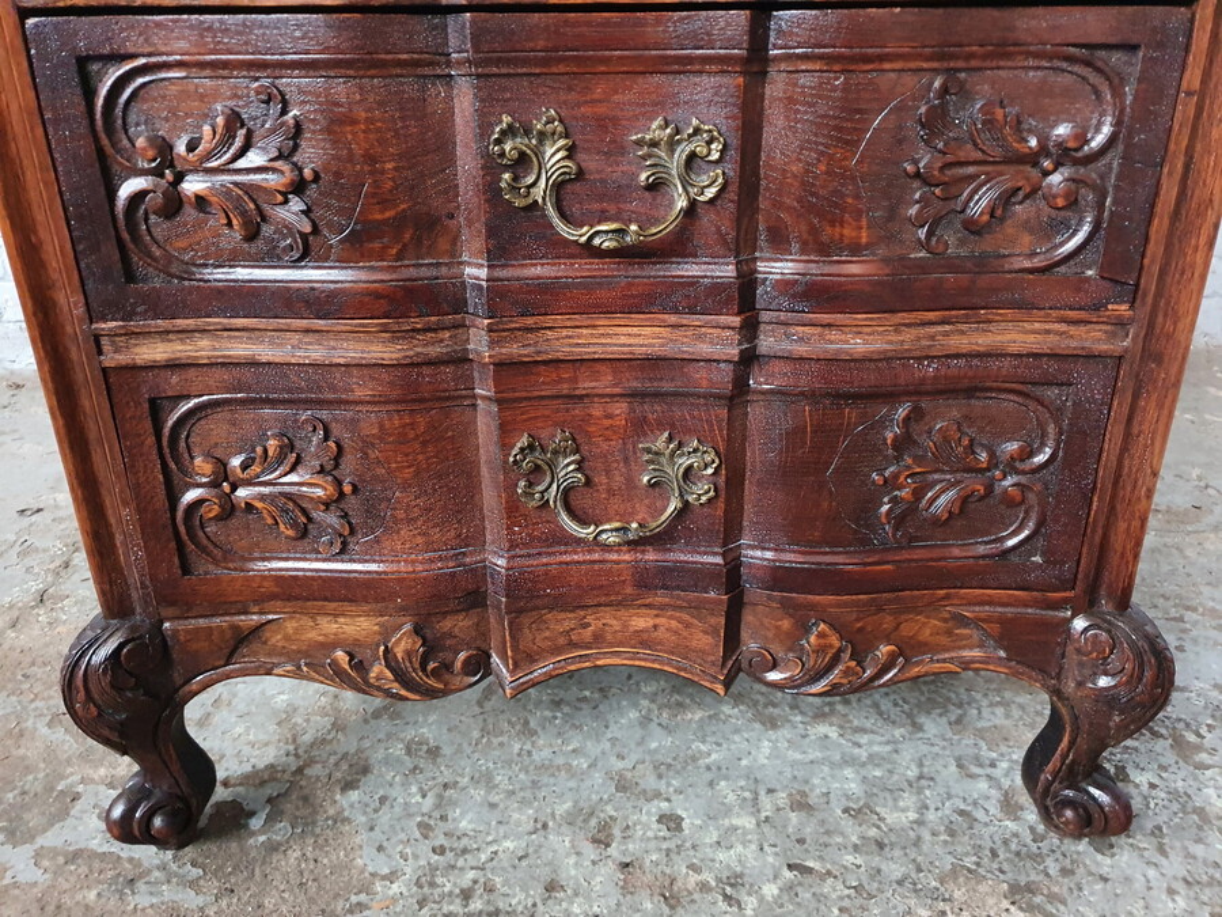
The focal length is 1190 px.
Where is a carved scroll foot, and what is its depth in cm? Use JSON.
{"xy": [140, 730], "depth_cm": 74.5}
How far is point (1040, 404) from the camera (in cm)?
68.4
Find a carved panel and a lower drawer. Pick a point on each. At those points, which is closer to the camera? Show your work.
Carved panel: pixel (942, 158), depth ≈ 63.3 cm
Lower drawer: pixel (922, 473), depth ≈ 70.1 cm
Comparison: 63.3 < 70.1
Answer: carved panel
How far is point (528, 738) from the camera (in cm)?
89.4
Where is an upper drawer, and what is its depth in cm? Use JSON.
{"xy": [397, 163], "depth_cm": 63.2}
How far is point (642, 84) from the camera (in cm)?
61.7
